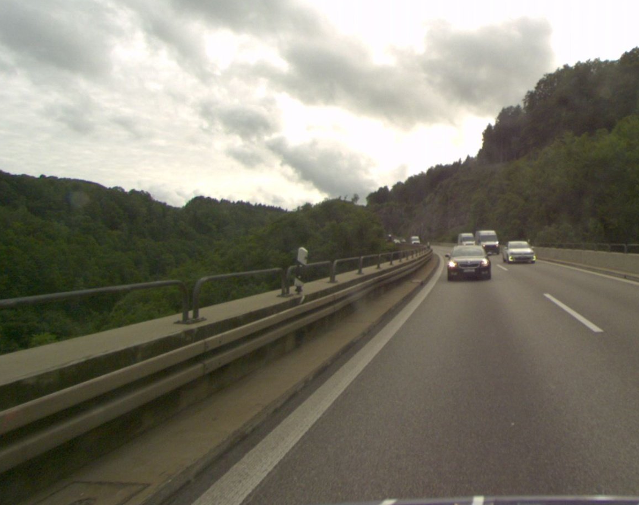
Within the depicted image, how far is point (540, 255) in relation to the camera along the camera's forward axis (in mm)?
37711

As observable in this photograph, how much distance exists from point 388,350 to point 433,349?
0.70 meters

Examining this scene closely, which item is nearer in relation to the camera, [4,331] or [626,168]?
[4,331]

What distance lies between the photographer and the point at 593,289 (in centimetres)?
1362

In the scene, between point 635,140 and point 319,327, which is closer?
point 319,327

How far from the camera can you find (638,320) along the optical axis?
8.35 m

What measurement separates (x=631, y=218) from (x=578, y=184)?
7.89 meters

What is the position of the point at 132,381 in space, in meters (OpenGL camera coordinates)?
(-1.27, -0.95, -4.33)

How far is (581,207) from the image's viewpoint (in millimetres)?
56691

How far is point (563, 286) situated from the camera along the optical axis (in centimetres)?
1493

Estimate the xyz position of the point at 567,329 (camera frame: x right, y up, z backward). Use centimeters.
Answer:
(433, -141, -809)

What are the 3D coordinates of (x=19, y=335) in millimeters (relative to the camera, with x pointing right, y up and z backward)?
(-1627, -479, -3622)

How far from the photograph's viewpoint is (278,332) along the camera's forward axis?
6.41m

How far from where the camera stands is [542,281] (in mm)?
17060

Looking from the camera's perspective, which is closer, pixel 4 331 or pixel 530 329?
pixel 4 331

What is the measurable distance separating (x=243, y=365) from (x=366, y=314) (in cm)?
580

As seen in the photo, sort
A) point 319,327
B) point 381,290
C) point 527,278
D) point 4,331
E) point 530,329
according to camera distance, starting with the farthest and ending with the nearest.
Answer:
point 527,278 → point 381,290 → point 530,329 → point 319,327 → point 4,331

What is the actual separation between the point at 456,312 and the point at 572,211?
56283 mm

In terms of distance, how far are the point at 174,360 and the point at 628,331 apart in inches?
274

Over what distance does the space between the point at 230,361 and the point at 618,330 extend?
6.25 metres

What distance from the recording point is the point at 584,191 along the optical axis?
5591 centimetres

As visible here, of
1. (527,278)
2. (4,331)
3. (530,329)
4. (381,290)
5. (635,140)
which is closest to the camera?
(4,331)

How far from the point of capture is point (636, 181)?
52.0 metres
